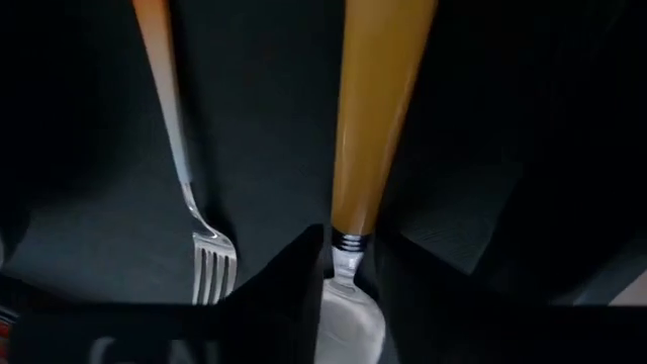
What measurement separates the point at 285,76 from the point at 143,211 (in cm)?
10.5

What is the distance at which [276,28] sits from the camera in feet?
0.257

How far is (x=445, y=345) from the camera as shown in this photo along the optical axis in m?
0.061

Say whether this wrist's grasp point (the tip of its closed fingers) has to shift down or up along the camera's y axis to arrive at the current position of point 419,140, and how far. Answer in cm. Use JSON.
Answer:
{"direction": "up", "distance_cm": 3.1}

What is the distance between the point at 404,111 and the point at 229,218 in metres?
0.084

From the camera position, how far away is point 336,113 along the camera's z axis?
0.285 feet

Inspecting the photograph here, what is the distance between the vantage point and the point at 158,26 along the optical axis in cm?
8.5

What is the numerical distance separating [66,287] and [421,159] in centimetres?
28.1

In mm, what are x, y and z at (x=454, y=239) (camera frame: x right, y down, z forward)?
(38, 16, 97)

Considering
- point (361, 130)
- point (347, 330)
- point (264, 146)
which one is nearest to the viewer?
point (361, 130)

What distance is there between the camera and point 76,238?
0.187m

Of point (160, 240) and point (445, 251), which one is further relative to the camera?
point (160, 240)

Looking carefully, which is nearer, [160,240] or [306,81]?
[306,81]

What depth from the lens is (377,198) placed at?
0.090m

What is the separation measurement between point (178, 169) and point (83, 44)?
1.86 inches

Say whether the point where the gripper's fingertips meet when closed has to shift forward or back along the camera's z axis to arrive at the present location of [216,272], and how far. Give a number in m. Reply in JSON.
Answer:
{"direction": "forward", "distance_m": 0.045}

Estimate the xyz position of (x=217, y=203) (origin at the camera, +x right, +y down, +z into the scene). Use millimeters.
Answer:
(-41, 7, 125)

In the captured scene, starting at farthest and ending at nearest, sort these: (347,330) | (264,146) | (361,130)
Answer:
(347,330) > (264,146) > (361,130)

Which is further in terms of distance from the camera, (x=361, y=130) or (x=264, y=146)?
(x=264, y=146)

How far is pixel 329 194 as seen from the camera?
10.4cm

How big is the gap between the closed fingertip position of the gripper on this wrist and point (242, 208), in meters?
0.045

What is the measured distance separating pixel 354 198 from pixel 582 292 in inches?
2.88

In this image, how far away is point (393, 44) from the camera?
62 millimetres

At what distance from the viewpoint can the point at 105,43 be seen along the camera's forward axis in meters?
0.098

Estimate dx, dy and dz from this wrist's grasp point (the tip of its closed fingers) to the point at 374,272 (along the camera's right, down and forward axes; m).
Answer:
(0.007, 0.012, 0.005)

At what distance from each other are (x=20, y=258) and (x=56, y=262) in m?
0.042

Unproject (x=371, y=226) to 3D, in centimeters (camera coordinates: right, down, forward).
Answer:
(1.4, 1.3, 9.8)
